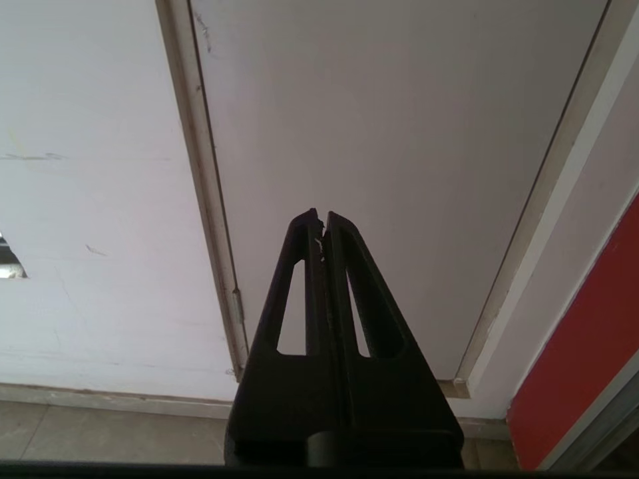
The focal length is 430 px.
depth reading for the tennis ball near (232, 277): not visible
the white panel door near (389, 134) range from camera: 66.3 centimetres
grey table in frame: no
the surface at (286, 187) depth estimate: 73.6 centimetres
